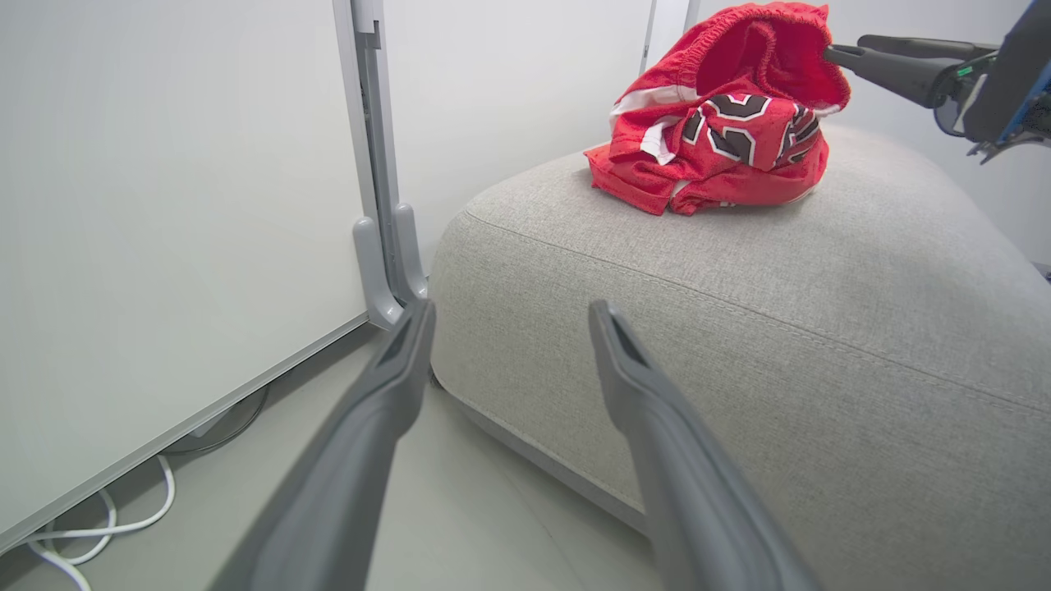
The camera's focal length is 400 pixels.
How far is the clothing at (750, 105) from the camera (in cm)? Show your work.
Actual span ≈ 18.9 cm
Edges: (609, 121), (850, 94)
Span in pixels = √((850 − 609)² + (121 − 94)²) = 243 px
Depth = focal length × actual span ÷ span in pixels = 400 × 18.9 ÷ 243 = 31.1 cm
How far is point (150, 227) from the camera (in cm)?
38.9
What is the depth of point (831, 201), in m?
0.372
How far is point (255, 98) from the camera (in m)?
0.434
